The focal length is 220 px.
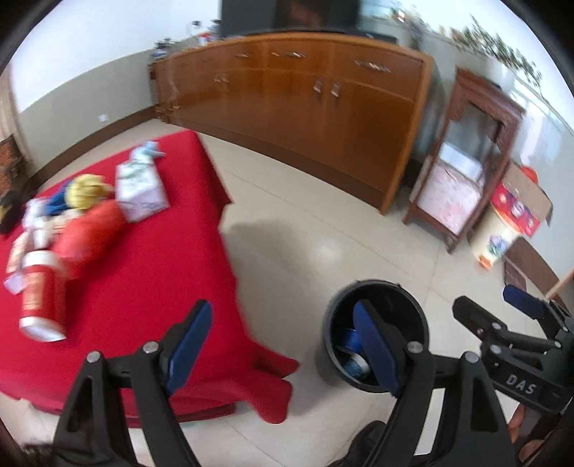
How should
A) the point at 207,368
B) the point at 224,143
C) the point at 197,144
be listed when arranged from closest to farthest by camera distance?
the point at 207,368, the point at 197,144, the point at 224,143

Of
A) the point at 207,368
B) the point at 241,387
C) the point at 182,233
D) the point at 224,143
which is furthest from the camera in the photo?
the point at 224,143

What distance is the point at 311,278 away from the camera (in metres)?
0.736

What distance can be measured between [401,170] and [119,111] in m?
2.900

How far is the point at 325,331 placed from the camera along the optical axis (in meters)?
0.372

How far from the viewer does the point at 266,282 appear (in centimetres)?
71.7

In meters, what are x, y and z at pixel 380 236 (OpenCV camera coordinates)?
(0.436, -0.035, 0.881)

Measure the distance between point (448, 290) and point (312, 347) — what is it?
0.626 meters

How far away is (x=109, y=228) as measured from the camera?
7.74 inches

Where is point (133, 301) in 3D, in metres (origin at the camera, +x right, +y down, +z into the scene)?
(-0.140, 0.054, 0.169)

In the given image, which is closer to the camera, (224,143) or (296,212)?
(296,212)

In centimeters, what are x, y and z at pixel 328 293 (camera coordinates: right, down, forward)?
(16.0, 16.0, 70.0)

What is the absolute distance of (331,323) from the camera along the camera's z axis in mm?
381

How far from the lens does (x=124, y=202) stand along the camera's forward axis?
211 millimetres

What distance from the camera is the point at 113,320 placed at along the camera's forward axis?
6.02 inches

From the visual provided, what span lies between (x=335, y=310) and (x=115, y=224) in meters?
0.387

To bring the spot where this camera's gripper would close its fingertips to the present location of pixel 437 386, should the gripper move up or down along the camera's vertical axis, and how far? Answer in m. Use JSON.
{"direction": "down", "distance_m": 0.022}

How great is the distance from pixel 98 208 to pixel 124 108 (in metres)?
2.764

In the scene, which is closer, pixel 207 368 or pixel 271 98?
pixel 207 368

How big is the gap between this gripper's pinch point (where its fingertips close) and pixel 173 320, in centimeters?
9.9

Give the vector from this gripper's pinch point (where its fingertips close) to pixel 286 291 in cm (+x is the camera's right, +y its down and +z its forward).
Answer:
(2.0, 11.5, 56.9)

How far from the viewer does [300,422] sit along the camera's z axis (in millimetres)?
430

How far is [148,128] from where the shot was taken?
6.160ft

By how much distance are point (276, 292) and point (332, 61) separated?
954 millimetres

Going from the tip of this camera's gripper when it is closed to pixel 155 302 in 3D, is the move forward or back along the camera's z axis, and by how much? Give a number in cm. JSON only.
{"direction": "forward", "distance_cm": 4.0}

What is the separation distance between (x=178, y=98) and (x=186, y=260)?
203.0 cm

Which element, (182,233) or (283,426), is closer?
(182,233)
